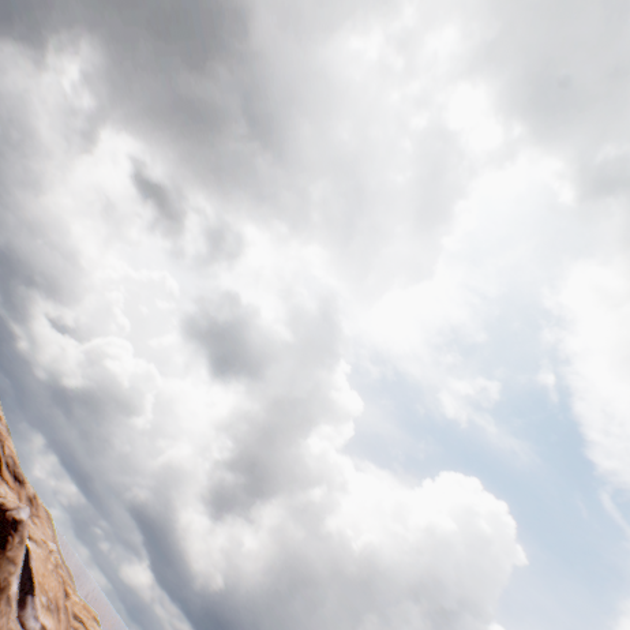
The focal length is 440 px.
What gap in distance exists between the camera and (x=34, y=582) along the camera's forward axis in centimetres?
2830

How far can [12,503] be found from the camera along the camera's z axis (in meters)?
23.4

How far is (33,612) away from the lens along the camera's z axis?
2699cm

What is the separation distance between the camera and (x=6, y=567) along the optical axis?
21.3 meters

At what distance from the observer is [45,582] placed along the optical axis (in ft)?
97.9

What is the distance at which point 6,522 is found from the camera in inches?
882
